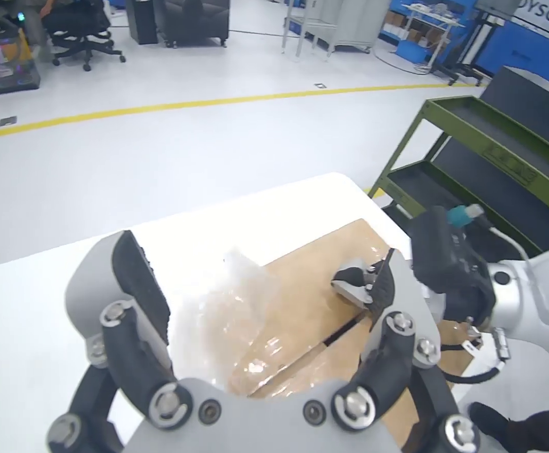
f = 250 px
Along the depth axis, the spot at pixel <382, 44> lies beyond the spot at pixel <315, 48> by 0.98 m.
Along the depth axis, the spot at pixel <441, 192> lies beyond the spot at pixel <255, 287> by 0.84 m.
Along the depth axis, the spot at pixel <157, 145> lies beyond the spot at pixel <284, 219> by 1.07 m.
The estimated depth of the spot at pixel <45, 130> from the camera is 1.57 m.
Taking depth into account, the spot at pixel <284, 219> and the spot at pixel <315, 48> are 4.25 m apart.
